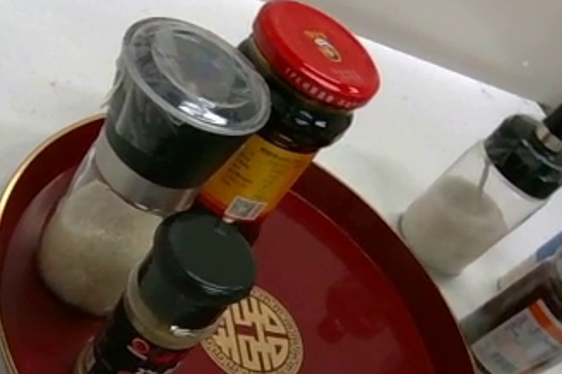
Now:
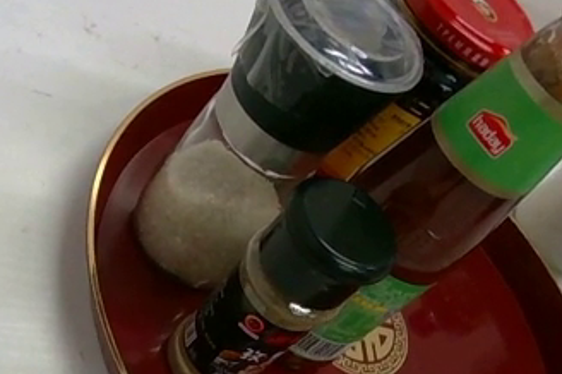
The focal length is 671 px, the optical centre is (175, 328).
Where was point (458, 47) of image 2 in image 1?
[305, 87]
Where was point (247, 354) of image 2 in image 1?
[139, 373]
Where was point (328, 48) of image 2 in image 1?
[178, 101]
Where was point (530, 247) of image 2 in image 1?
[411, 255]
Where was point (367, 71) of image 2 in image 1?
[216, 117]
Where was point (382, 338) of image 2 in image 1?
[278, 348]
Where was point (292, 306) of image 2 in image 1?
[172, 328]
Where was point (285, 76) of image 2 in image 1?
[145, 126]
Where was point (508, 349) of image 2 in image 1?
[397, 348]
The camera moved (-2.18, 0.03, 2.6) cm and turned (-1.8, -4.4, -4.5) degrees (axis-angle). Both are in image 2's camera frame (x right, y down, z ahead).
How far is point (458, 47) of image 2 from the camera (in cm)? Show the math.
In image 1: (305, 87)
Lens distortion: small
With the camera's turn undone = (305, 87) rotated by (1.8, 4.4, 4.5) degrees = (381, 71)
Shift in x = 381 − 458 = -77 px
Pixels from centre = 381 − 175 = 206 px
Depth = (focal length × move right − pixels from centre × move ahead) / shift = (671 × (-2.18) − 206 × 2.6) / (-77) = (-1462.78 − 535.6) / (-77) = -1998.38 / (-77) = 26.0 cm
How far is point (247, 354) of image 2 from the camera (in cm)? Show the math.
In image 1: (139, 373)
Lens distortion: small
With the camera's turn undone = (139, 373) rotated by (1.8, 4.4, 4.5) degrees = (188, 351)
Shift in x = 188 − 247 = -59 px
Pixels from centre = 188 − 175 = 13 px
Depth = (focal length × move right − pixels from centre × move ahead) / shift = (671 × (-2.18) − 13 × 2.6) / (-59) = (-1462.78 − 33.8) / (-59) = -1496.58 / (-59) = 25.4 cm
